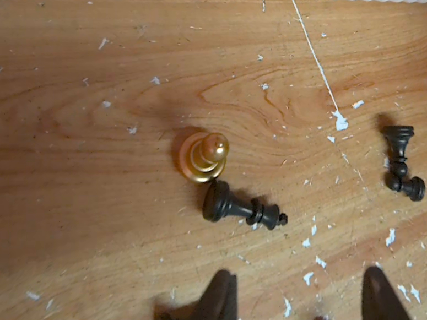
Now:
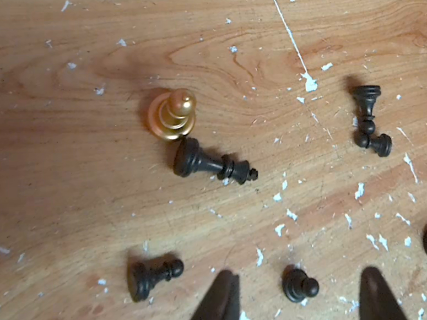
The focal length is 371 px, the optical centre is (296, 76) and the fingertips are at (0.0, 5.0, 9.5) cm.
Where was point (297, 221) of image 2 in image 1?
[326, 269]
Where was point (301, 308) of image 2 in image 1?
out of view
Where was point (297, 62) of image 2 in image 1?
[328, 99]
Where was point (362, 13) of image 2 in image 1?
[393, 48]
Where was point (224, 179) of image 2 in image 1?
[253, 224]
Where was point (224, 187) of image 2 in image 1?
[252, 232]
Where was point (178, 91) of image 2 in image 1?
[211, 133]
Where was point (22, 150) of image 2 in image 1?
[56, 191]
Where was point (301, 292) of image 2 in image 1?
out of view
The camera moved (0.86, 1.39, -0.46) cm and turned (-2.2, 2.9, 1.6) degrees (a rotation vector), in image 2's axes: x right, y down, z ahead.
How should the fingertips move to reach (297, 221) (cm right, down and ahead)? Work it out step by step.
In image 1: (326, 269)
Lens distortion: small, but non-square pixels can throw off triangulation
Depth by eye ≈ 22.4 cm
Right of the camera ≈ 0.0 cm
Down from the camera ≈ 8.2 cm
From the fingertips = (right, down, depth) - fingertips = (0.0, 8.2, 22.4) - (0.0, 5.0, 9.5) = (0.0, 3.2, 12.9) cm
Between the fingers? no
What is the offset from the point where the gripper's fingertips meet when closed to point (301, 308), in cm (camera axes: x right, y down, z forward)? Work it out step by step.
In image 1: out of view, so can't triangulate
Depth by eye ≈ 21.0 cm
Right of the camera ≈ 0.3 cm
Down from the camera ≈ 12.3 cm
From the fingertips = (right, down, depth) - fingertips = (0.3, 12.3, 21.0) - (0.0, 5.0, 9.5) = (0.3, 7.3, 11.5) cm
Between the fingers? no
